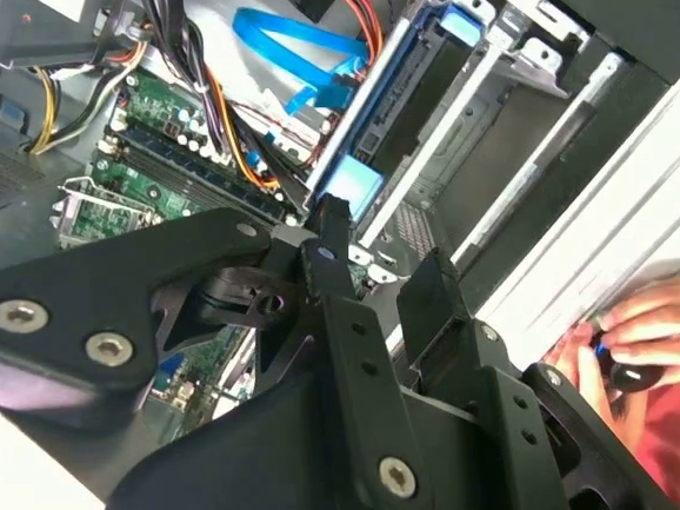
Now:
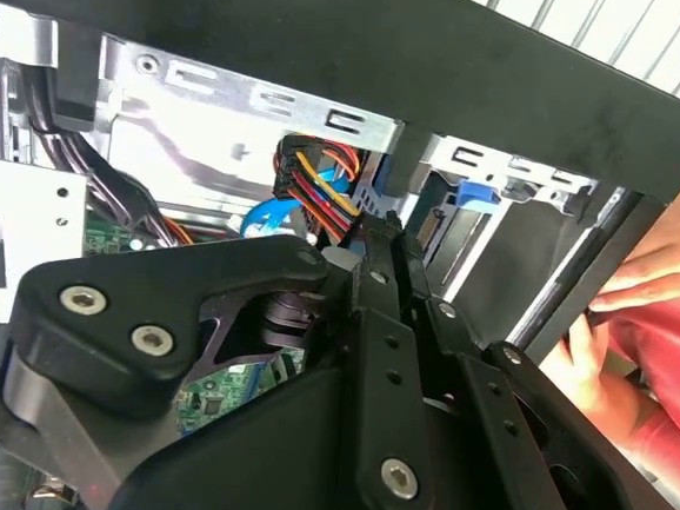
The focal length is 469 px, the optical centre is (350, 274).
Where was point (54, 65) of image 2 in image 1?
out of view
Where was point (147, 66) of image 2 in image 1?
out of view
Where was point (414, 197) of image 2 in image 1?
[406, 21]
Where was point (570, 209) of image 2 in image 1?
[561, 79]
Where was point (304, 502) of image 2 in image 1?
on the gripper
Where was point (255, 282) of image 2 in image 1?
on the gripper
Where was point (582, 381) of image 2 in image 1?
hidden
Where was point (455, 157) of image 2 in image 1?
out of view
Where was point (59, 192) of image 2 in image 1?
out of view
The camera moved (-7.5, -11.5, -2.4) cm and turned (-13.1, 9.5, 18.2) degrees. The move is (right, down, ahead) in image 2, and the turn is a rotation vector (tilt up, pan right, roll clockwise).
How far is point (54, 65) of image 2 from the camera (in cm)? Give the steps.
In image 1: out of view, so can't triangulate
Estimated depth ≈ 11.2 cm
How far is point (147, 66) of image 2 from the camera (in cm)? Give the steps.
In image 1: out of view, so can't triangulate
Estimated depth ≈ 11.7 cm
